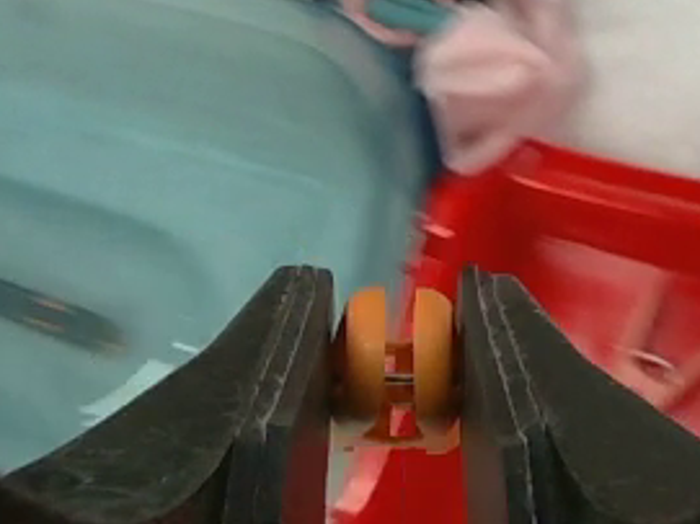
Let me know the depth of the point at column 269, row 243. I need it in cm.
About 41cm

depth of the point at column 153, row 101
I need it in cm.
About 44cm

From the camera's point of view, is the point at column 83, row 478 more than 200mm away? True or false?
False

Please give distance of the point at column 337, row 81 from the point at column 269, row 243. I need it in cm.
About 7cm

